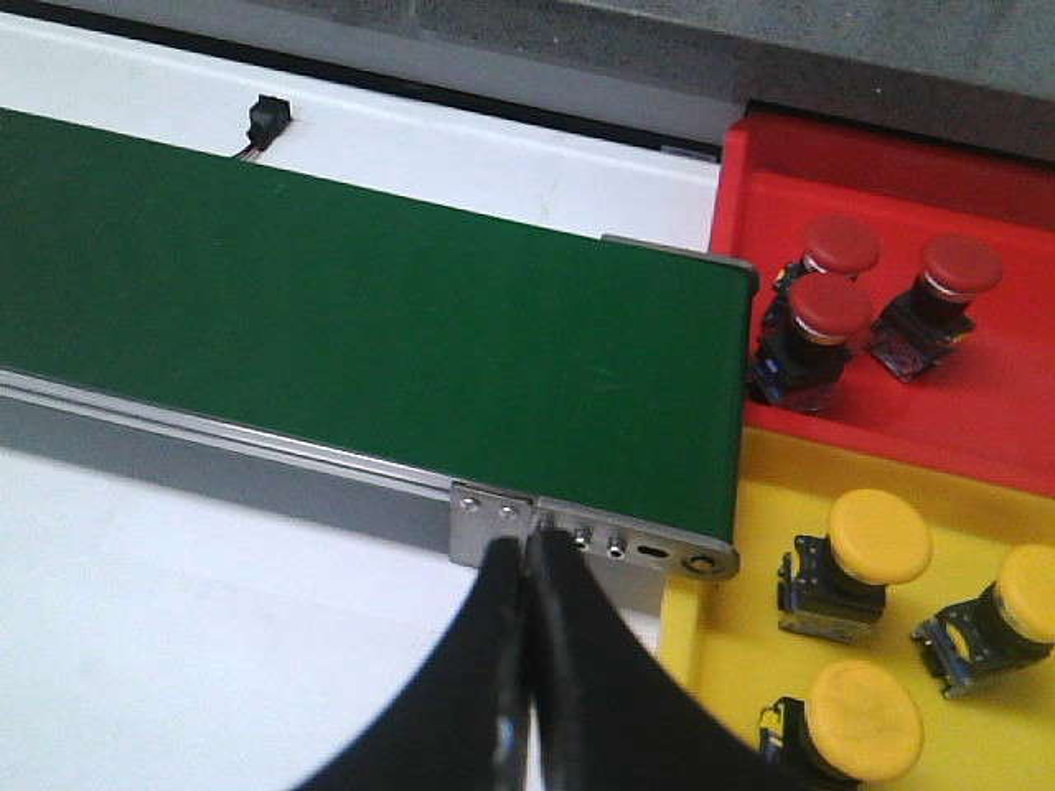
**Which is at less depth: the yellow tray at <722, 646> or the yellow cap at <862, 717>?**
Checking the yellow tray at <722, 646> against the yellow cap at <862, 717>, the one with less depth is the yellow cap.

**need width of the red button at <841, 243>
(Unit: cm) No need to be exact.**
The physical width of the red button at <841, 243> comes out to 4 centimeters.

